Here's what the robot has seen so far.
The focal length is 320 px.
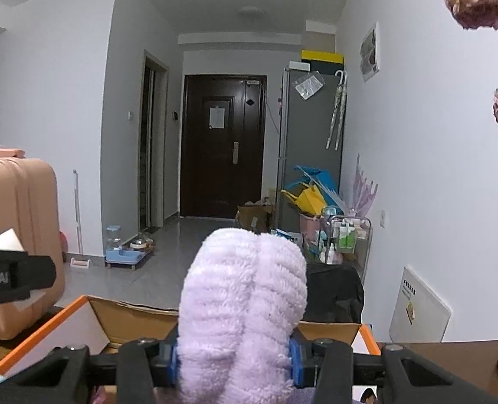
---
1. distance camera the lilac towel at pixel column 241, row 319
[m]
0.11
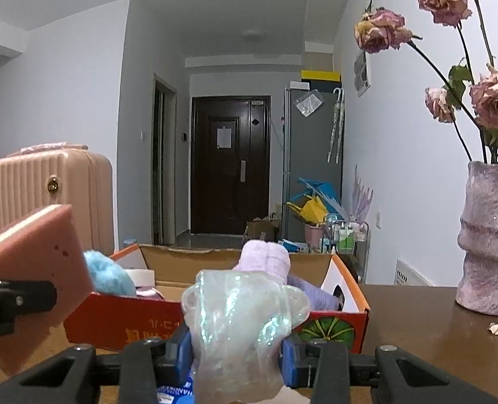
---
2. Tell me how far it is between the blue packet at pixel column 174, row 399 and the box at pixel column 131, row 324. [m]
0.11
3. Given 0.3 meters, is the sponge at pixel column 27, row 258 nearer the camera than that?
Yes
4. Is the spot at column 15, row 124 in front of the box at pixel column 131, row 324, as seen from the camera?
No
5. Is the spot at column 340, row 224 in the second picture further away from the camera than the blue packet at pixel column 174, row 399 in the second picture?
Yes
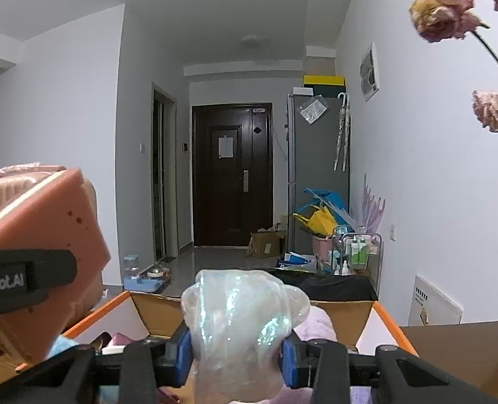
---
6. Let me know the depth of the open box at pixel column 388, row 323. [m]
0.30
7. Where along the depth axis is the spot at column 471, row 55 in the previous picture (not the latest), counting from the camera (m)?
0.73
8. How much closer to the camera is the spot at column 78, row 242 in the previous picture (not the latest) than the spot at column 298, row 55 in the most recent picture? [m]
3.83
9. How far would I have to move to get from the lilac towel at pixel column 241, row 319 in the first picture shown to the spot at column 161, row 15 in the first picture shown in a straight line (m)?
4.12
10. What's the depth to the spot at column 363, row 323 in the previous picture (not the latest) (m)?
0.27
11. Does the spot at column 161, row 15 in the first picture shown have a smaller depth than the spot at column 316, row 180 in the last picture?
No
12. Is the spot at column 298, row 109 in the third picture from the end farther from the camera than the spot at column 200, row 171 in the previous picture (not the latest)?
No
